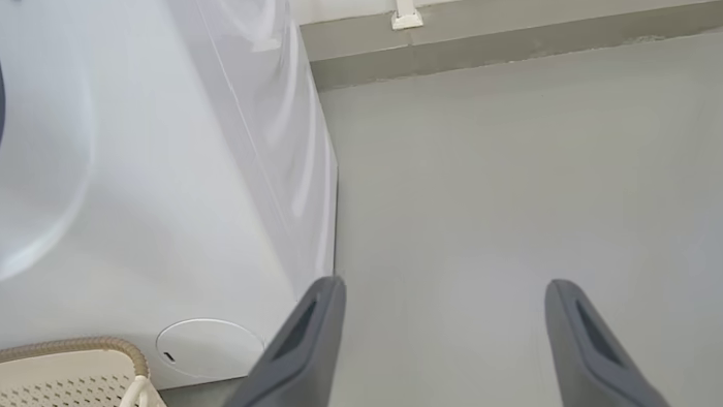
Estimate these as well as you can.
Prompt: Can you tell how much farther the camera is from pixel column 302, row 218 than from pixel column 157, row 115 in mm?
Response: around 179 mm

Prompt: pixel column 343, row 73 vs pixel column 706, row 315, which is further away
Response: pixel column 343, row 73

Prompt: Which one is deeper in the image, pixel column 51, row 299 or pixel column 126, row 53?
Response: pixel column 51, row 299

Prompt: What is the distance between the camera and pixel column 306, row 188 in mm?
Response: around 602 mm

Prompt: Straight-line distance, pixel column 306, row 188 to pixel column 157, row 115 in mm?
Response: around 244 mm

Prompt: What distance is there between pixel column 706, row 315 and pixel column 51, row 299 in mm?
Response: around 658 mm

